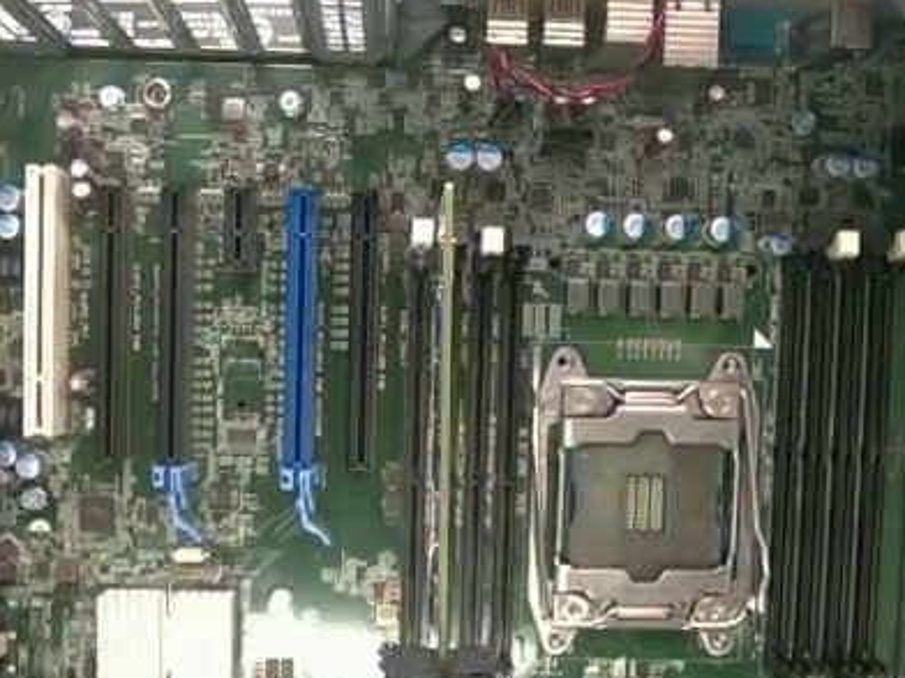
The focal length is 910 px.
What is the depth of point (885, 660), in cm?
31.3
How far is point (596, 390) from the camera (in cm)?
30.3
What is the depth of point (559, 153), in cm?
30.3
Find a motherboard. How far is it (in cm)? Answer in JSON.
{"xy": [349, 363], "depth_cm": 30.3}
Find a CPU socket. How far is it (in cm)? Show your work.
Location: (647, 531)
Endpoints: (649, 381), (649, 628)
Apparent span = 628 - 381 = 247 px
Real span: about 8.3 cm
Depth = focal length * real span / apparent span = 910 * 8.3 / 247 = 30.6 cm
